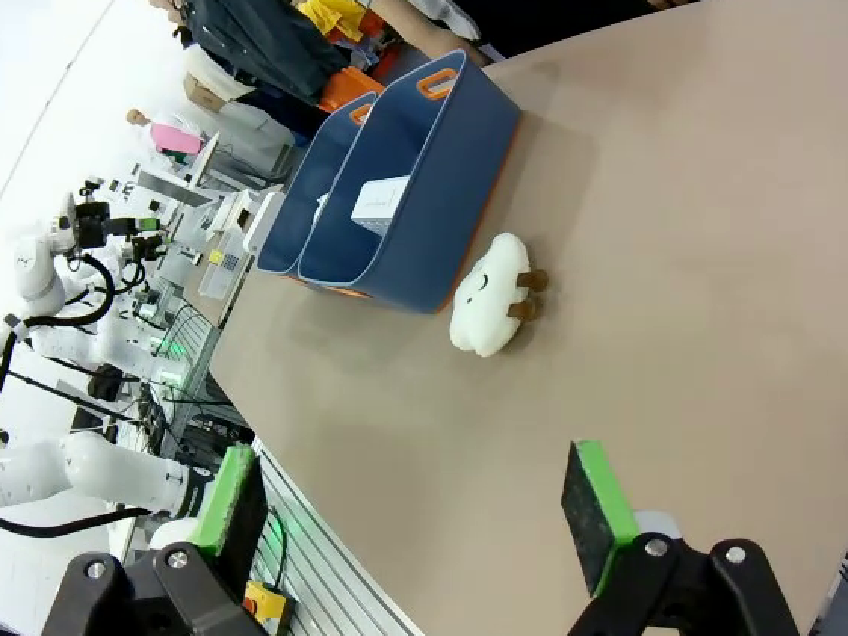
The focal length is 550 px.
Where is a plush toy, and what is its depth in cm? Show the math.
Location: (493, 302)
Opposite edges: (460, 347), (527, 260)
Apparent span = sqrt((527 - 460)**2 + (347 - 260)**2) = 110 px
True span ~ 8.9 cm
Depth = focal length * true span / apparent span = 550 * 8.9 / 110 = 44.5 cm
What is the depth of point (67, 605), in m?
0.084
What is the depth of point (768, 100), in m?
0.310
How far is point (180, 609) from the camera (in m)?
0.089
